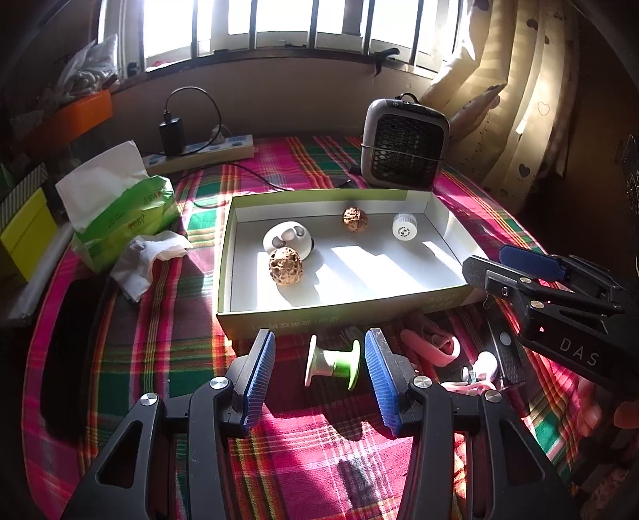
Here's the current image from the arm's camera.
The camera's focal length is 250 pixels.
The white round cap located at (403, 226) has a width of 1.1in.
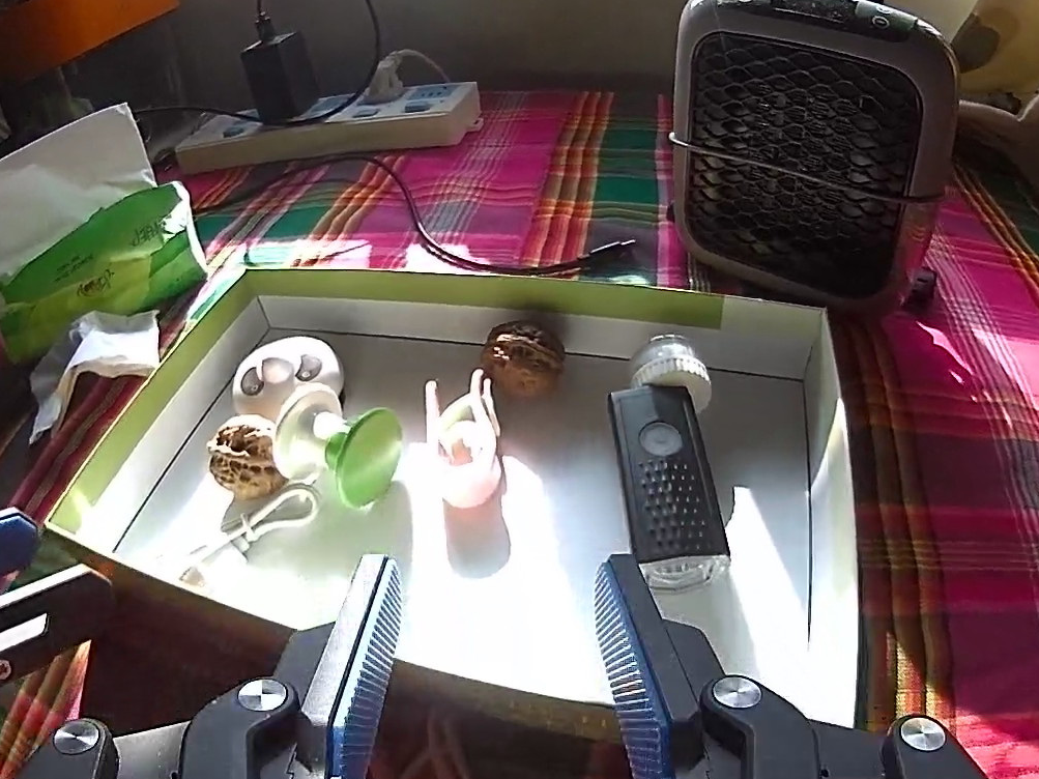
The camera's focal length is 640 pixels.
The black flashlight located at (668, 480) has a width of 1.0in.
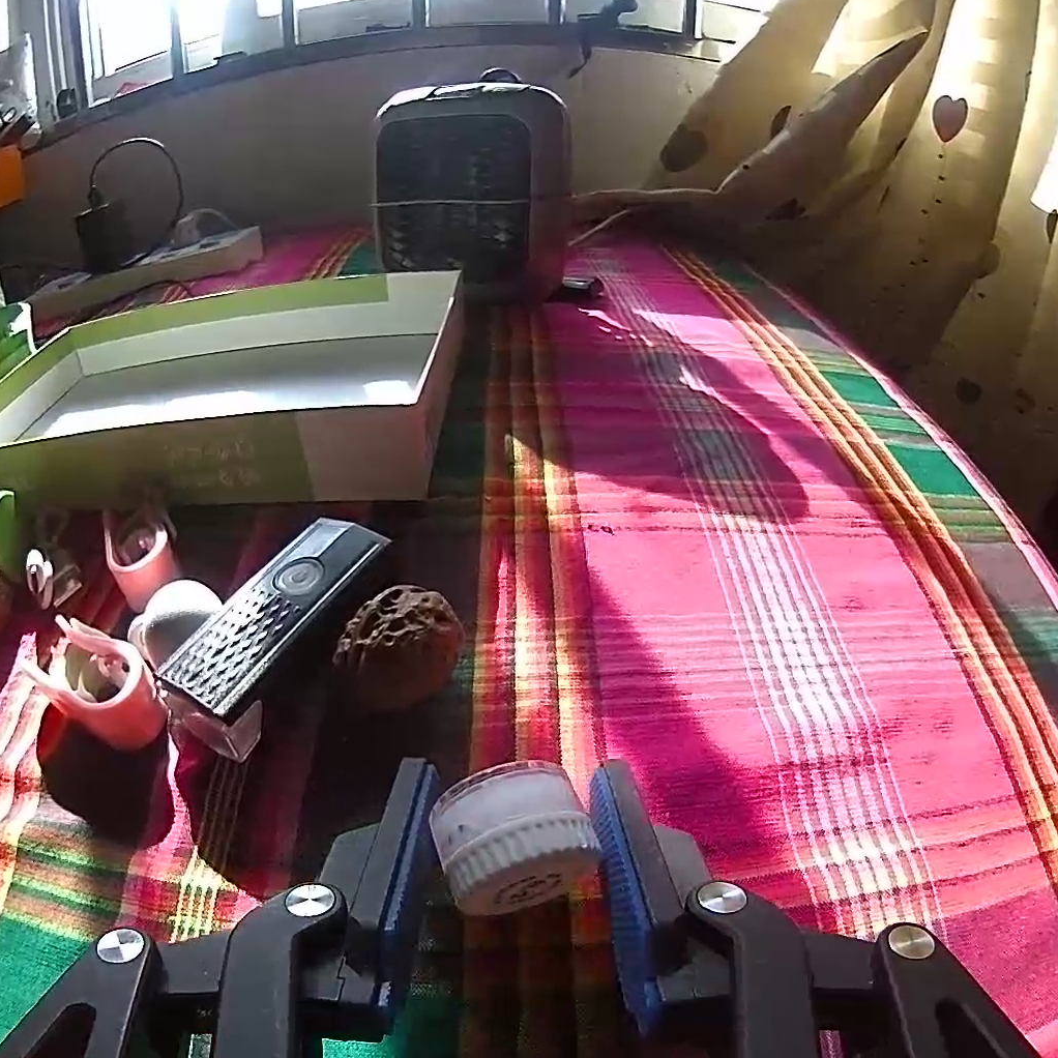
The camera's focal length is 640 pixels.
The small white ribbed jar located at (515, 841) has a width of 1.0in.
